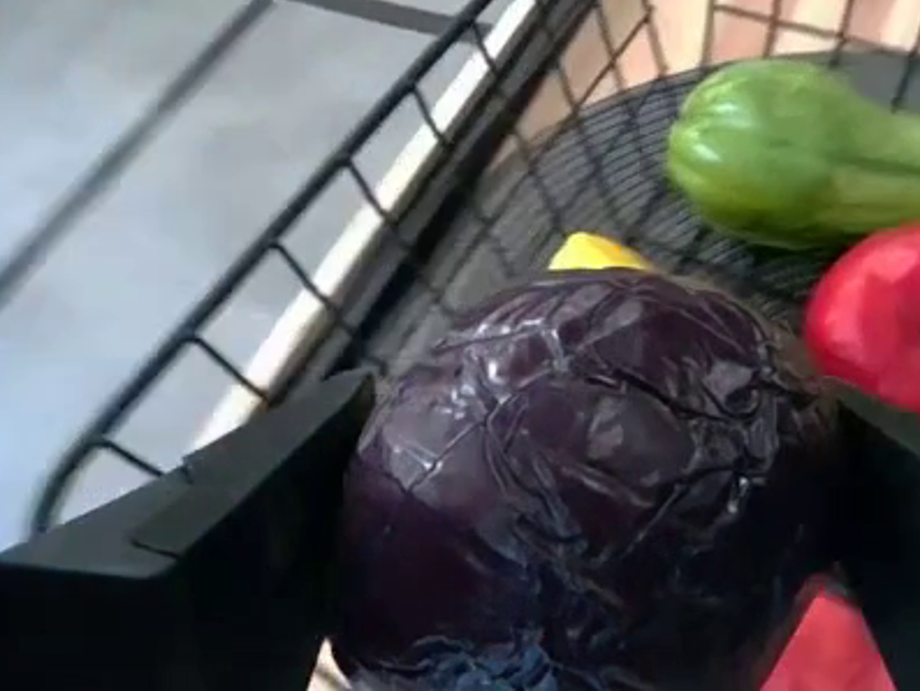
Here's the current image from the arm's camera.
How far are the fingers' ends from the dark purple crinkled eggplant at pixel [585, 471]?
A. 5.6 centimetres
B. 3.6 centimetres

B. 3.6 centimetres

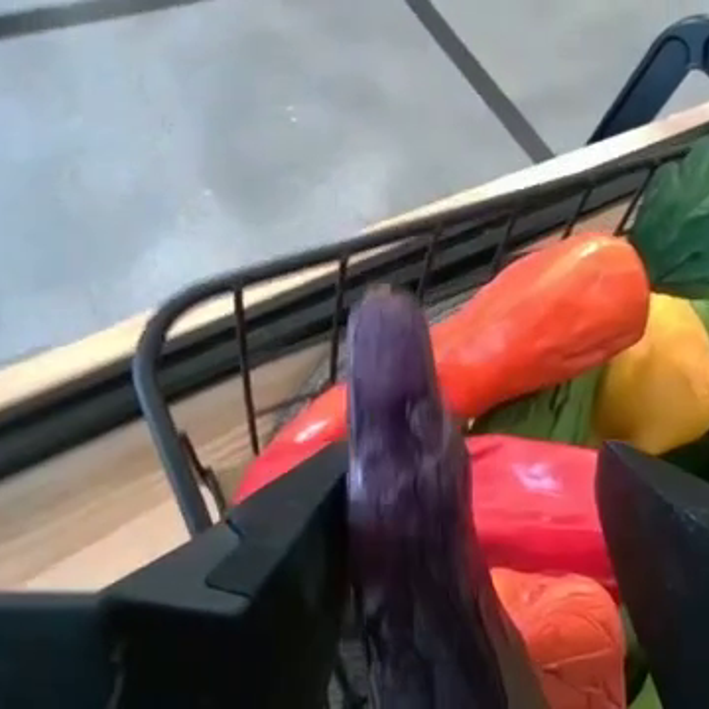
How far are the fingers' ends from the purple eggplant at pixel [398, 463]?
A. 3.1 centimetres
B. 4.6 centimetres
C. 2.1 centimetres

A. 3.1 centimetres

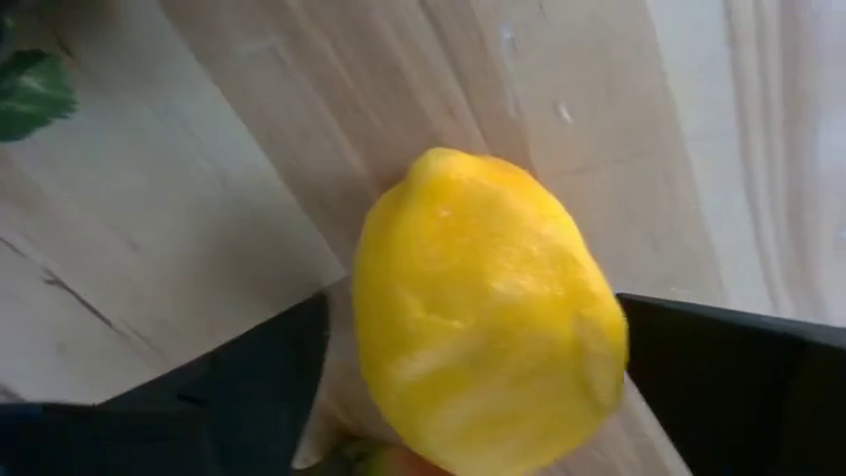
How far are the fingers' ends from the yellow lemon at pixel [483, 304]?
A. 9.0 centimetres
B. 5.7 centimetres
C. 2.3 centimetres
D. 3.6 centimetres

D. 3.6 centimetres

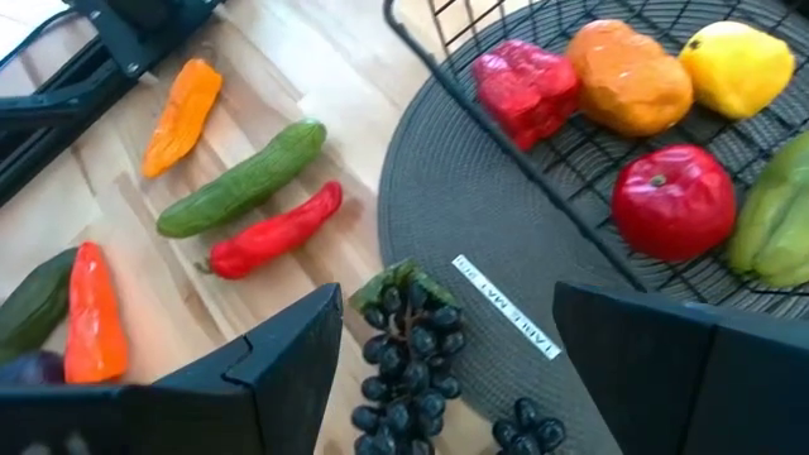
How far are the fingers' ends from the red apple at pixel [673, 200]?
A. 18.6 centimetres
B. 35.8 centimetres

A. 18.6 centimetres

